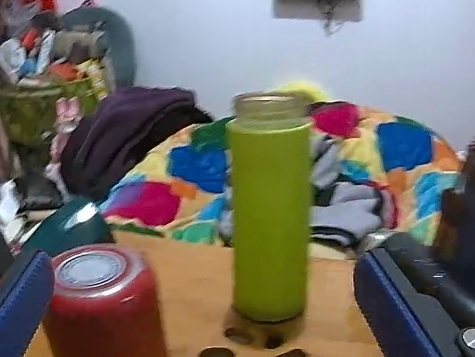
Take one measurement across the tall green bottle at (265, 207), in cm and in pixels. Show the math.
True size ≈ 5.8 cm
Endpoints: (233, 207), (310, 207)
Size in the image = 310 − 233 = 77 px
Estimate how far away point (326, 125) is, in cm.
94.7
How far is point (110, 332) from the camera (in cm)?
15.7
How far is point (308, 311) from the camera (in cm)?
32.1
